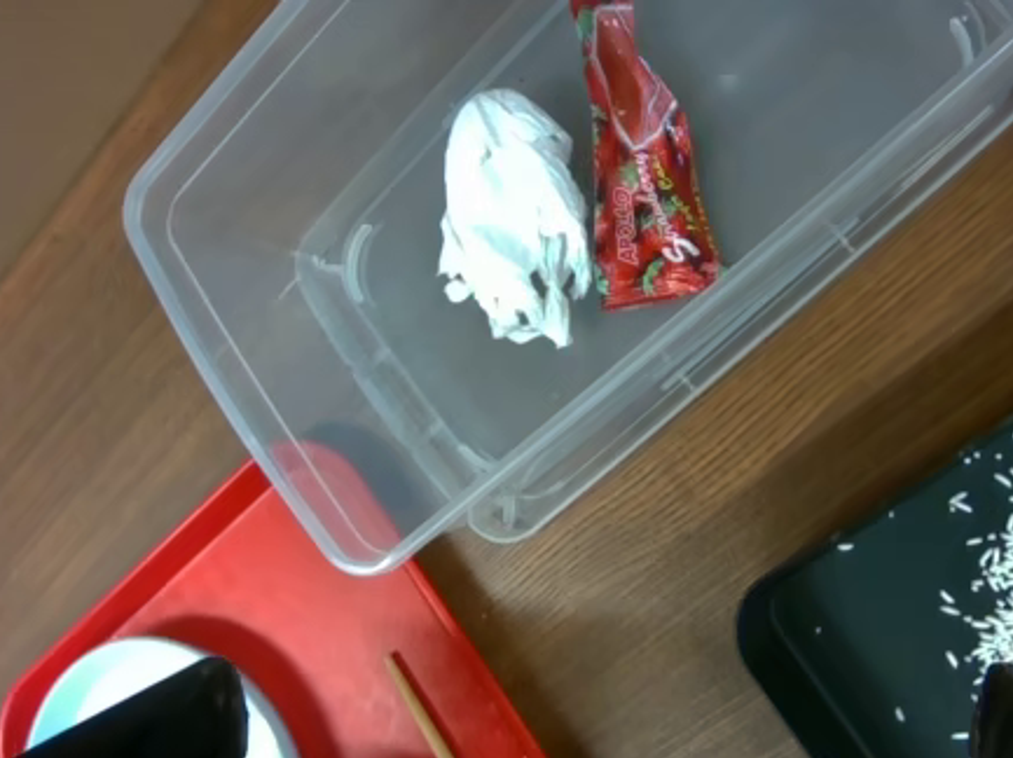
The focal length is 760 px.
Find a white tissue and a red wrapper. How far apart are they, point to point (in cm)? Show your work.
White tissue: at (513, 214), depth ~ 31.8 cm
Red wrapper: at (653, 237), depth ~ 30.1 cm
Difference across the image ~ 5.9 cm
Depth difference = 31.8 - 30.1 = 1.7 cm
Total distance = sqrt(difference across the image**2 + depth difference**2) = sqrt(5.9**2 + 1.7**2) = 6.1 cm
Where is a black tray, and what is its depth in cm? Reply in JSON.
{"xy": [845, 630], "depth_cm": 30.6}
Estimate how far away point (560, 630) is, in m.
0.34
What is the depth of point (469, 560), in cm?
35.8
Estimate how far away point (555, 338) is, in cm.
32.6
